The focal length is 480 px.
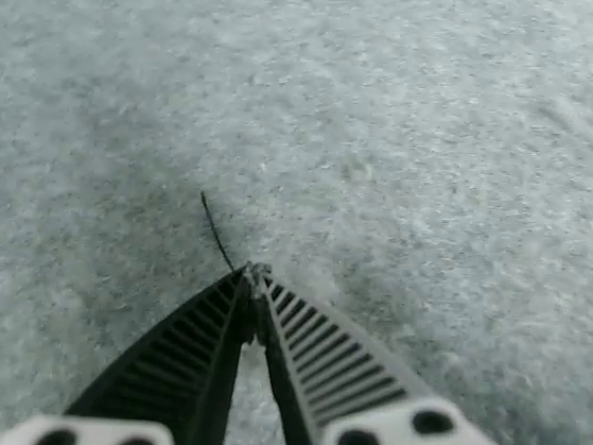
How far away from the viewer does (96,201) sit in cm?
24.1

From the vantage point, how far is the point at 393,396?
84 millimetres

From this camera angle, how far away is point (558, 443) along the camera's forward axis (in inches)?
7.93

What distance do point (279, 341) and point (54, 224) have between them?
17.6 cm

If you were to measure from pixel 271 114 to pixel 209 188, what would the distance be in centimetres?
6.1

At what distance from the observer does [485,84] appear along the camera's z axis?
29.8 cm

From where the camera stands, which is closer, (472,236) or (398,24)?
(472,236)

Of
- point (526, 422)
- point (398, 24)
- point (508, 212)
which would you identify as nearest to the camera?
point (526, 422)

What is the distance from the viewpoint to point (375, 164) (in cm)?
26.3

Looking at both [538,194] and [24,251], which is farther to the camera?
[538,194]

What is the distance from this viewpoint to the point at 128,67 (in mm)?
287

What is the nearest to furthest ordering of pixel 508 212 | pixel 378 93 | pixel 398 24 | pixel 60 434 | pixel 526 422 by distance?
pixel 60 434 < pixel 526 422 < pixel 508 212 < pixel 378 93 < pixel 398 24

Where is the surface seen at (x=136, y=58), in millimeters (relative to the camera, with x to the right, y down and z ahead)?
(-99, -101, 291)

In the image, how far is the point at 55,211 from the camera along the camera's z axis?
0.24 meters

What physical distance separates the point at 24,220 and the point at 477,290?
223 mm

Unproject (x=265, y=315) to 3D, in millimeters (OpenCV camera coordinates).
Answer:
(-8, 23, 118)

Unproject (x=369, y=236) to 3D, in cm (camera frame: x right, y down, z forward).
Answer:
(3.7, 0.7, 24.2)

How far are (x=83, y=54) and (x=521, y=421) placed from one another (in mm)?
304

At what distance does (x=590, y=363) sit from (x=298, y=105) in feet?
0.64

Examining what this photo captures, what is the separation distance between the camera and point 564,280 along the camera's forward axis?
237mm

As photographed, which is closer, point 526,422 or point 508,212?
point 526,422

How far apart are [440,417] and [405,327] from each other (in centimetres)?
14.6

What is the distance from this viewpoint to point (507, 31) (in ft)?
1.06
